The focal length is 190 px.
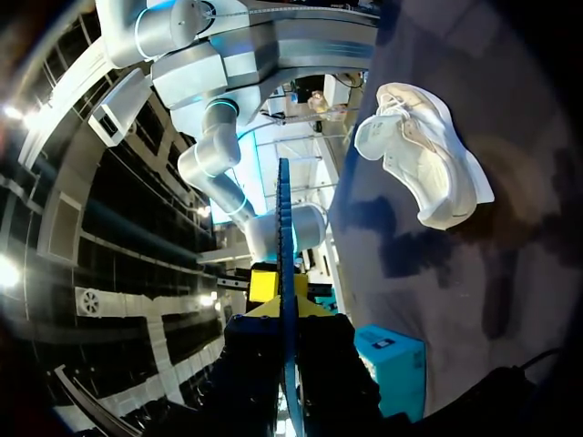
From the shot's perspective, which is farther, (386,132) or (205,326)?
(205,326)

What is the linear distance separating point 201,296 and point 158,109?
6.441 metres

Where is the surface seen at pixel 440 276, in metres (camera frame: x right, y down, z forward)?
(0.291, 0.103, 0.278)

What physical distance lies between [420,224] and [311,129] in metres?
3.663

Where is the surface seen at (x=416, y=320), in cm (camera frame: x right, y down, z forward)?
(31.0, 23.7, 35.1)

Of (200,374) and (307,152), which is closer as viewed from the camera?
(307,152)

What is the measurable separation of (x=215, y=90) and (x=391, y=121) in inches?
20.60

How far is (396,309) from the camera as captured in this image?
1.492 ft

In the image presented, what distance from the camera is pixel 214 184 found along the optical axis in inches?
21.50

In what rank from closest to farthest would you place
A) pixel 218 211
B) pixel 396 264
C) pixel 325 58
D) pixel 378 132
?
pixel 378 132 < pixel 396 264 < pixel 325 58 < pixel 218 211

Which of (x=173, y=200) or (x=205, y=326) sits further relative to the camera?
(x=205, y=326)

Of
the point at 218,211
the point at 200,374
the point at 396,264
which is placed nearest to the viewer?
the point at 396,264

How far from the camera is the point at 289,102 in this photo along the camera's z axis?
2504 mm

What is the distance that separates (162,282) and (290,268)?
5.782m

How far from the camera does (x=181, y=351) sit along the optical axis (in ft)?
14.281

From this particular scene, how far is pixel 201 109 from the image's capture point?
561mm

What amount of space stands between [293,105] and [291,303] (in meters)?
3.044

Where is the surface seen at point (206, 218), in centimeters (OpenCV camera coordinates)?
(-321.5, -18.4, 693.6)

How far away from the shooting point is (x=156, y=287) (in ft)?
13.402

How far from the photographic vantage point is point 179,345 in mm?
4371

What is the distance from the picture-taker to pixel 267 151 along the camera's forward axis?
334.1 cm

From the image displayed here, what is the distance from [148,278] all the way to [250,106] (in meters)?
5.151

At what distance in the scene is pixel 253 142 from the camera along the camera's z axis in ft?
6.866
